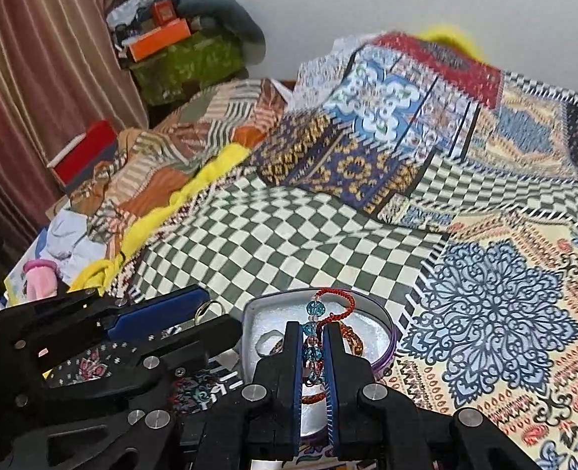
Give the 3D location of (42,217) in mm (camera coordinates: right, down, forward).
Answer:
(-1273, -119, 1214)

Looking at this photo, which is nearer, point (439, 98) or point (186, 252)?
point (186, 252)

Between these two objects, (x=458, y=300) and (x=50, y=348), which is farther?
(x=458, y=300)

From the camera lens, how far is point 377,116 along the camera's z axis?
0.391 meters

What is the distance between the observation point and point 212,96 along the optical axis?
95.7 cm

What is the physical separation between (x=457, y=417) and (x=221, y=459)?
0.058 m

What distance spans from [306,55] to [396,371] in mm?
1518

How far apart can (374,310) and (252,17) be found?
1627 millimetres

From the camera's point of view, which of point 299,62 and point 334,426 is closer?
point 334,426

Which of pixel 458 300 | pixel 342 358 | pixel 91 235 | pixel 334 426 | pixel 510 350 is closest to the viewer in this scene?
pixel 334 426

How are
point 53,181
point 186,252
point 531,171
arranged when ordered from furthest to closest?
point 53,181, point 531,171, point 186,252

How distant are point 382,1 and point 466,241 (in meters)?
1.217

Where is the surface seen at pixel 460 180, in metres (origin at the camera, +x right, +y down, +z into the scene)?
(0.207, -0.070, 0.329)

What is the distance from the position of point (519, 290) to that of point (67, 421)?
0.271 m

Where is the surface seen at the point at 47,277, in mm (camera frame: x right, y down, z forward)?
(-530, 80, 517)

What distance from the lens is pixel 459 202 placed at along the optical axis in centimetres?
29.2

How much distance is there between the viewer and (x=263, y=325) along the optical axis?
0.661 feet

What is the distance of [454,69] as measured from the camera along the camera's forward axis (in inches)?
17.66

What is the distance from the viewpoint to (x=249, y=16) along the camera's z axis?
1224mm

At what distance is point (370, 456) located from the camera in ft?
0.201

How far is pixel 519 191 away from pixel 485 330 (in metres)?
0.200

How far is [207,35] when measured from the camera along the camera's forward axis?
122.9cm

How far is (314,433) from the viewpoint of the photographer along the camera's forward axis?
5.58 inches
